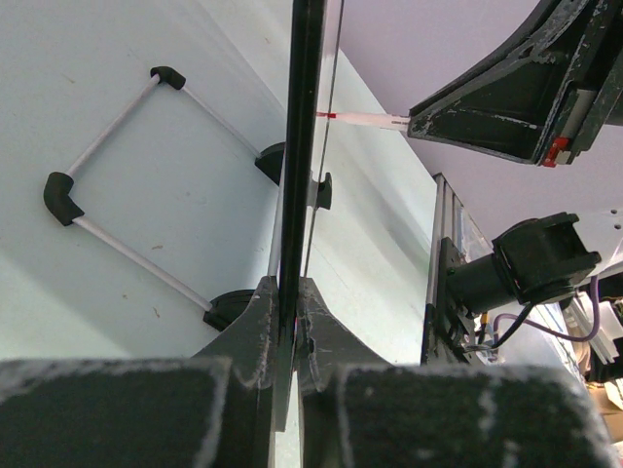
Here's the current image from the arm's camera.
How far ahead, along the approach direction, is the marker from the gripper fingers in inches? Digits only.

6.5

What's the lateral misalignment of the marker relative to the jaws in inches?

right: 2.8

